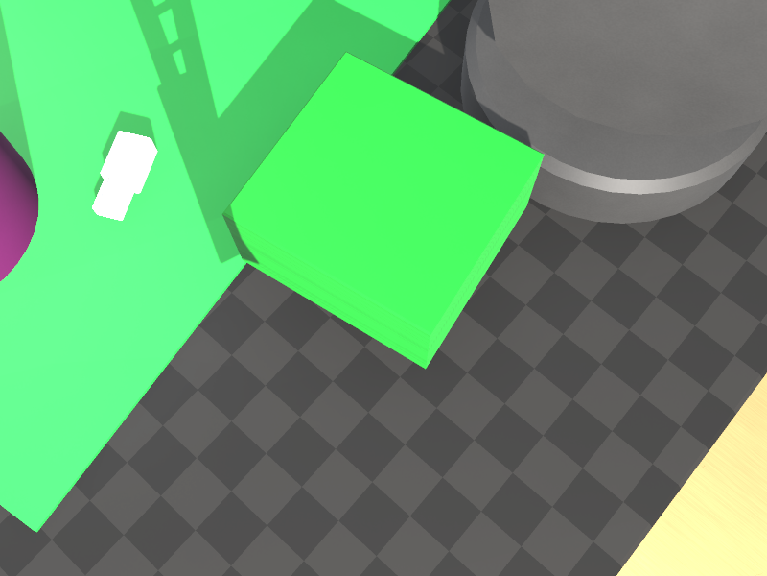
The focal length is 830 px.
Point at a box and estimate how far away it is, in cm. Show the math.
Pixel: (383, 205)
Edge pixels: (318, 305), (439, 100)
Size in pixels = sqrt((439 - 318)^2 + (305 - 100)^2) = 238 px
Real size ≈ 9.3 cm
Distance from the camera = focal length * real size / size in pixels = 830 * 9.3 / 238 = 32.4 cm
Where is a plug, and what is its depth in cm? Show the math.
Pixel: (124, 174)
Edge pixels: (106, 216), (139, 135)
Size in pixels = sqrt((139 - 106)^2 + (216 - 135)^2) = 87 px
Real size ≈ 3.8 cm
Distance from the camera = focal length * real size / size in pixels = 830 * 3.8 / 87 = 36.3 cm
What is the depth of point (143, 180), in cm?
35.9
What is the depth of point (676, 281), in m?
0.345
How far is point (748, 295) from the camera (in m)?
0.343
